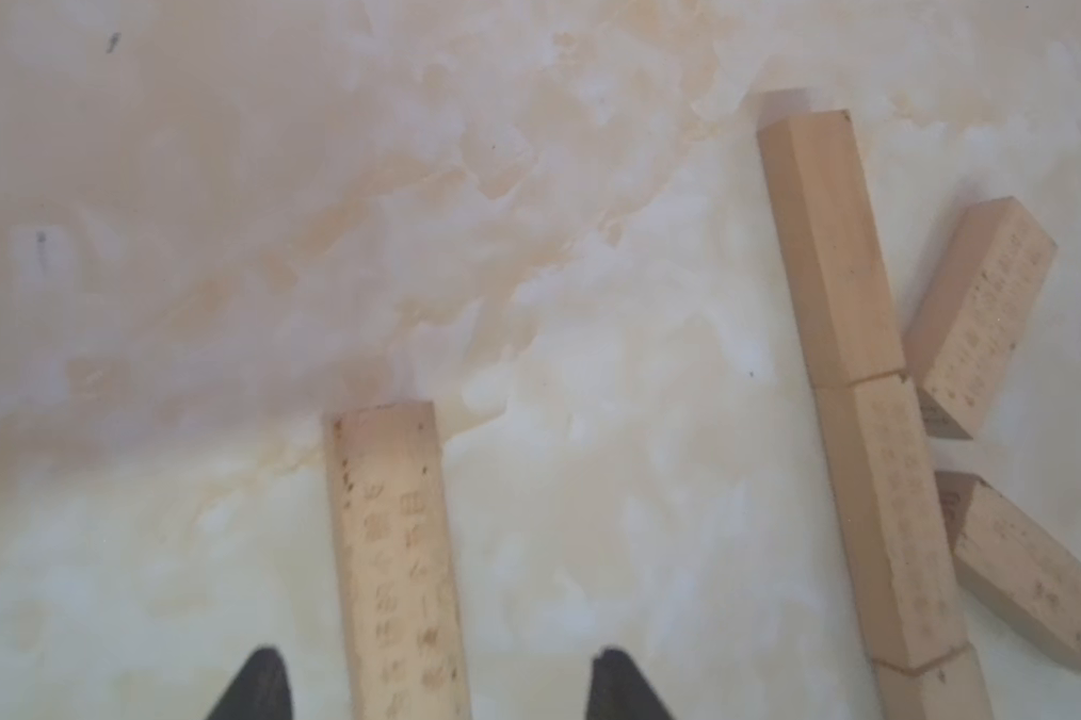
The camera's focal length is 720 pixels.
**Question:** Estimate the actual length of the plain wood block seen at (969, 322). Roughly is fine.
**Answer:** approximately 8 cm

